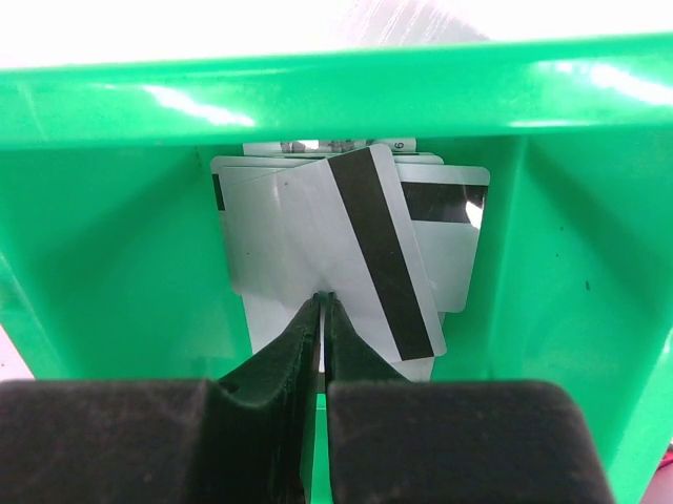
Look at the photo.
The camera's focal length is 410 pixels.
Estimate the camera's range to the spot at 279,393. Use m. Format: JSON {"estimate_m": 0.069}
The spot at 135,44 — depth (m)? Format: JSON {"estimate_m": 0.122}
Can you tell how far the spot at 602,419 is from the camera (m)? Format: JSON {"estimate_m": 0.095}
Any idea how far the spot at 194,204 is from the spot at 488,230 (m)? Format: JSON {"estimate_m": 0.095}
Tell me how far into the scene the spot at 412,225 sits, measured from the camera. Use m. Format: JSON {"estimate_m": 0.133}
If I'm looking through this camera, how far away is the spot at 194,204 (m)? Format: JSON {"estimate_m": 0.130}
